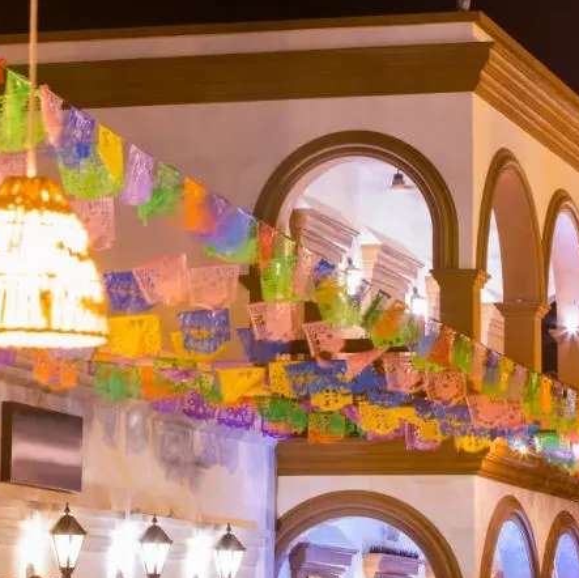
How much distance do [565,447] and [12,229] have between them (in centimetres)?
2159

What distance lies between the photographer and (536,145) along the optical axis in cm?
2748

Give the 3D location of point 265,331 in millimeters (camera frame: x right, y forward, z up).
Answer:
(-216, 21413, -389)

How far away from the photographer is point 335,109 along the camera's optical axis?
25.5 metres

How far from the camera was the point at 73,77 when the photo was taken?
26638 mm

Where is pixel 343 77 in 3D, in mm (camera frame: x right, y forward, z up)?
(583, 25444, 2296)

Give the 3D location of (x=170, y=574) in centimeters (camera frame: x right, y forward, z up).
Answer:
(-123, 2419, -296)

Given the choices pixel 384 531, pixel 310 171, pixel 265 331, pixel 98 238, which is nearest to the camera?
pixel 98 238

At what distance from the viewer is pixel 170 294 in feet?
61.7

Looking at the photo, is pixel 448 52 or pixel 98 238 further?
pixel 448 52

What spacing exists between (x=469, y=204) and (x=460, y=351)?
100 inches

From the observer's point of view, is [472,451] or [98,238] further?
[472,451]

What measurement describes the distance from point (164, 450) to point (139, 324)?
447 cm

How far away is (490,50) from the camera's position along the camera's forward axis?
2499cm

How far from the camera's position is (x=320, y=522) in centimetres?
2691

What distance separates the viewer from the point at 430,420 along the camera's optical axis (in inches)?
1011

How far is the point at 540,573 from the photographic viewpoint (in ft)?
92.9

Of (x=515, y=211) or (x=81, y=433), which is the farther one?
(x=515, y=211)

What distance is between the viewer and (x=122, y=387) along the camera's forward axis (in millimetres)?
22512

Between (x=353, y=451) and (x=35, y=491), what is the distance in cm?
652

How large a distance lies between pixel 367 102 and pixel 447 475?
14.2 ft

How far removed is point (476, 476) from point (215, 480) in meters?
3.01

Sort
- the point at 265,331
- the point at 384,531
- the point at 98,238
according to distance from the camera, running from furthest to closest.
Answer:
the point at 384,531, the point at 265,331, the point at 98,238
